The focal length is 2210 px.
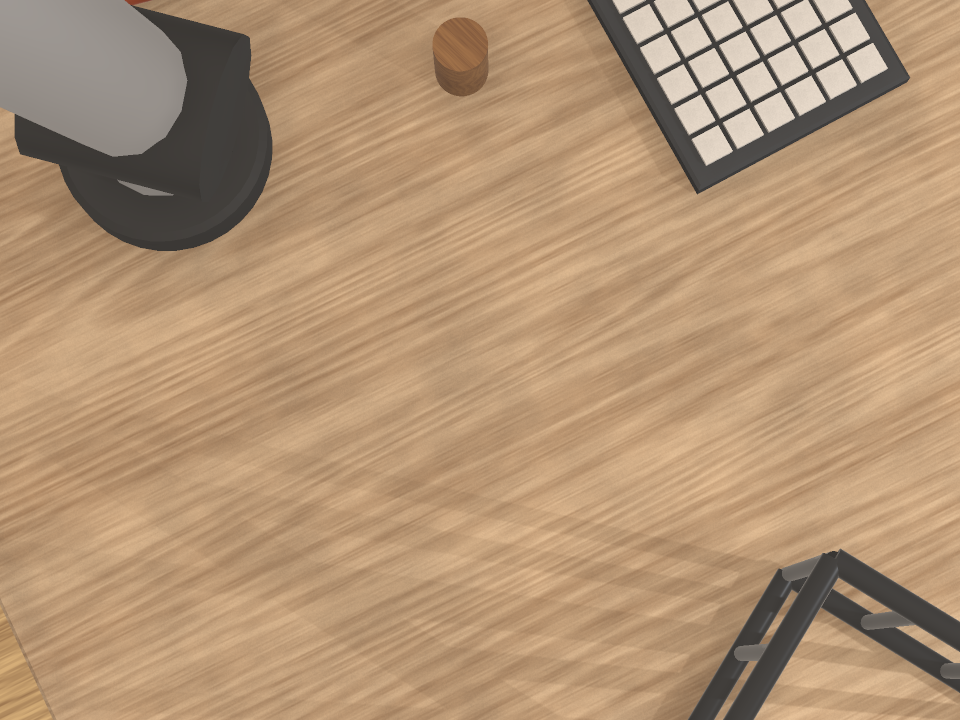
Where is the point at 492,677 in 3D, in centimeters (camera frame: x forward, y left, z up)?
(115.5, -0.7, -16.6)

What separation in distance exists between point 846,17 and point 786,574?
301 mm

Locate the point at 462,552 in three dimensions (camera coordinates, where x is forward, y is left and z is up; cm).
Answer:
(116.4, 0.9, -10.1)

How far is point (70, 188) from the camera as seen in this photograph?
116.0 cm

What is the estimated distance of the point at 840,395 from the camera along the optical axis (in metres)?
1.175

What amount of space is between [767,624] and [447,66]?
33.4 cm

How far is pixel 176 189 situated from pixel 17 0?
33.8 centimetres

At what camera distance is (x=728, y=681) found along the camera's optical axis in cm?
114.1

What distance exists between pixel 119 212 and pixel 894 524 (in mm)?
439

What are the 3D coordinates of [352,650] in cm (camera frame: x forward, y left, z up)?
(115.8, 6.7, -15.2)

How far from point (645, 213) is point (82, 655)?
380mm

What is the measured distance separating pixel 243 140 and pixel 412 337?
137 millimetres

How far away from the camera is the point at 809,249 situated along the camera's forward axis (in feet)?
3.890

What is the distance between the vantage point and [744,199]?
46.84 inches

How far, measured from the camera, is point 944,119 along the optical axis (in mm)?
1195

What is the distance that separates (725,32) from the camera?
118.5cm

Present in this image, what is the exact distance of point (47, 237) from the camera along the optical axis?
1189 millimetres

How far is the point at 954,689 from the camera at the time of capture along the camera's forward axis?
114.5cm
